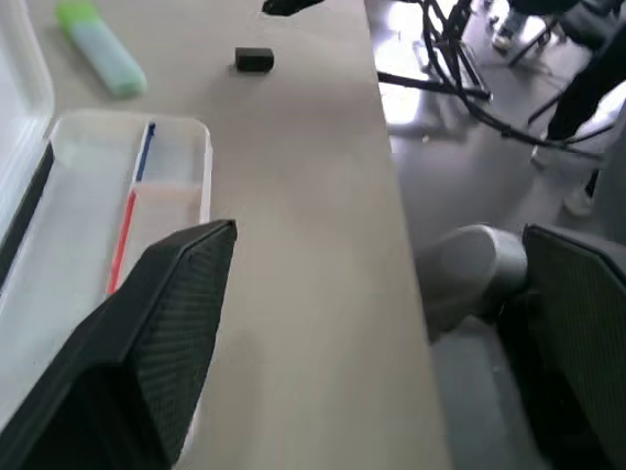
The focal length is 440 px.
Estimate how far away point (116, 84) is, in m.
0.290
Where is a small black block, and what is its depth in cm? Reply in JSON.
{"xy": [255, 59], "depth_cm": 34.2}
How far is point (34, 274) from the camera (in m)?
0.186
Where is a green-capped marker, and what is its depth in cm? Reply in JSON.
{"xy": [101, 45], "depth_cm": 31.1}
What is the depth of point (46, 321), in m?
0.172
